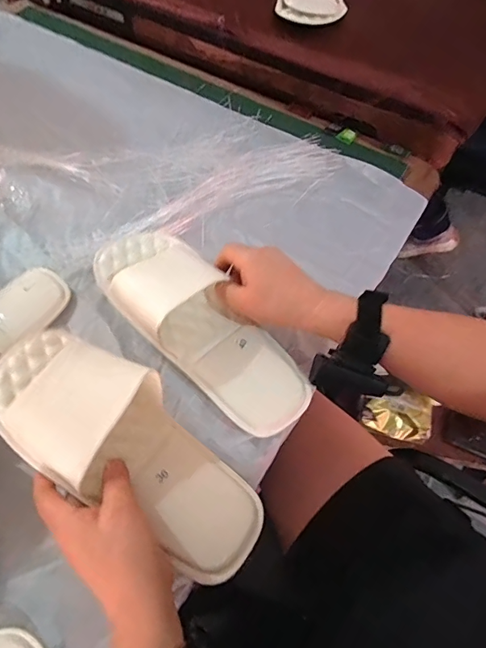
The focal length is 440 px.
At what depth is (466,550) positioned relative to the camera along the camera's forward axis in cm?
42.2

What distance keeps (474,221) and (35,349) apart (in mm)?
1747

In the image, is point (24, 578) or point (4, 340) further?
point (4, 340)

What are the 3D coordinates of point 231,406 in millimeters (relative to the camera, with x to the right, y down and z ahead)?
(-12, 81, 430)

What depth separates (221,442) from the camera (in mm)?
450

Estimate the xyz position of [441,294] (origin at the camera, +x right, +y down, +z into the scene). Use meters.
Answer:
(0.633, -0.094, 1.425)

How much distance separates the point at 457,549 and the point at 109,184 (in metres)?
0.591

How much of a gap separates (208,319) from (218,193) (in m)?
0.231

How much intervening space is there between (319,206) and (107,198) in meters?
0.298

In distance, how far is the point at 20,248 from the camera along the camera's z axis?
1.811 feet

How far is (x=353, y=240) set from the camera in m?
0.602

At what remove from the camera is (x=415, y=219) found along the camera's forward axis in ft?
2.080

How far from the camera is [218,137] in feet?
2.219

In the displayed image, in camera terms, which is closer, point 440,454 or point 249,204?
point 249,204

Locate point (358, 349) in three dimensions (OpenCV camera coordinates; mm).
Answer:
(105, 23, 403)

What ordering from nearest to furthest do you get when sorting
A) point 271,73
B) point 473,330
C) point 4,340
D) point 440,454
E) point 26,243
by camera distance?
point 473,330 < point 4,340 < point 26,243 < point 271,73 < point 440,454

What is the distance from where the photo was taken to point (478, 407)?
39.0 cm

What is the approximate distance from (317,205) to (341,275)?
12.4cm

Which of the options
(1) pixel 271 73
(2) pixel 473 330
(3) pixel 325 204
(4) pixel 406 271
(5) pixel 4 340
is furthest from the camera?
(4) pixel 406 271

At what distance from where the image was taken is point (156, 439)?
38.0cm

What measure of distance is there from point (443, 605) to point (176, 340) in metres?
0.346

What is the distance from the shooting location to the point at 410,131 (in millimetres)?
696

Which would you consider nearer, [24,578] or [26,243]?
[24,578]
